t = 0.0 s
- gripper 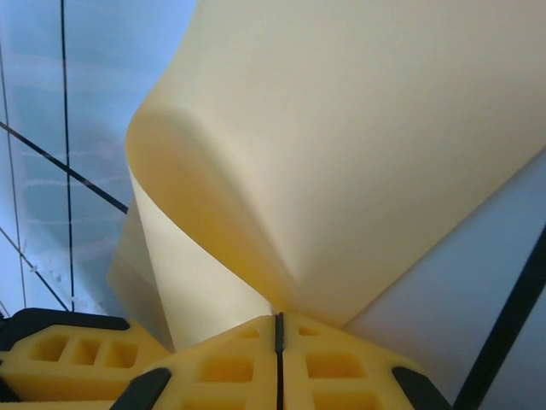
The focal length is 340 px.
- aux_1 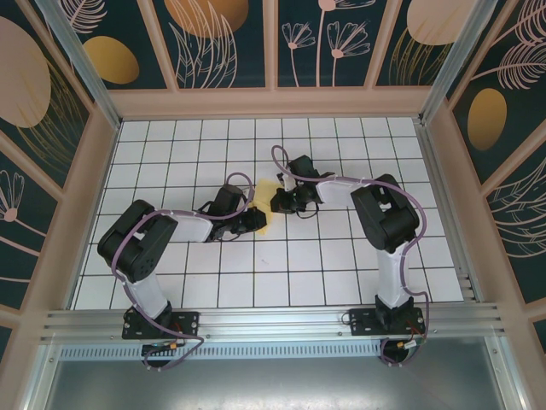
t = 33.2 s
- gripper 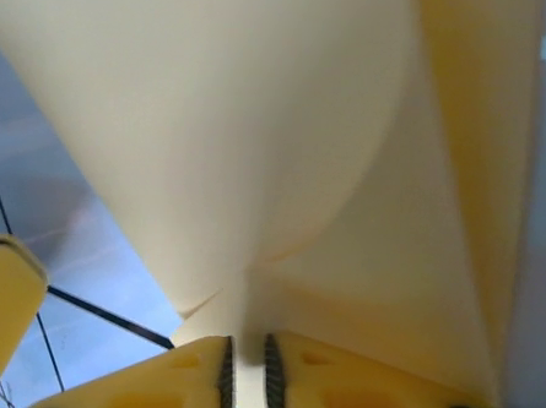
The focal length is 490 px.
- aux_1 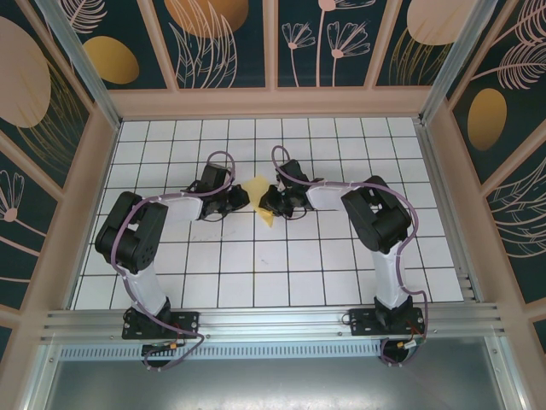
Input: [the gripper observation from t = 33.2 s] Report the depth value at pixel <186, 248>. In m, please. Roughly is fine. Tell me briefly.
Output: The distance between the lens and pixel <186, 248> is 0.10 metres.
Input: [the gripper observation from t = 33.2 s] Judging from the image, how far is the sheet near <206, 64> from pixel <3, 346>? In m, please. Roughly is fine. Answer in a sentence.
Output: Pixel <3, 346> lies at a distance from the sheet near <206, 64> of about 0.07 metres.
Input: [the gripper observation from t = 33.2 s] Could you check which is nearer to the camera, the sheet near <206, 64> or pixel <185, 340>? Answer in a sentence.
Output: Looking at the sheet near <206, 64> and pixel <185, 340>, the camera sits closer to the sheet near <206, 64>.
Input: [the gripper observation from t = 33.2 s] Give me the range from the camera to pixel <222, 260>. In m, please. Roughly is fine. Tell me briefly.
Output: The photo places pixel <222, 260> at a depth of 0.10 metres.
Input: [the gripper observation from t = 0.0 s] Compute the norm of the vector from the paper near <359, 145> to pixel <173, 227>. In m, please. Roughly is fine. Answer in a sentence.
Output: Taking depth into account, the paper near <359, 145> and pixel <173, 227> are 0.08 metres apart.
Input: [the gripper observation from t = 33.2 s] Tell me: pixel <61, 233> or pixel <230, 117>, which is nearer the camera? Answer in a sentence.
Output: In the comparison between pixel <61, 233> and pixel <230, 117>, the closer to the camera is pixel <230, 117>.
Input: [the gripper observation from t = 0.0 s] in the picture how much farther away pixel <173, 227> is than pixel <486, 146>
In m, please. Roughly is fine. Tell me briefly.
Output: Relative to pixel <486, 146>, pixel <173, 227> is further back by 0.06 metres.
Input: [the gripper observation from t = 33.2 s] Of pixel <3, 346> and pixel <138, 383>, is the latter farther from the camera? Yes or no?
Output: no
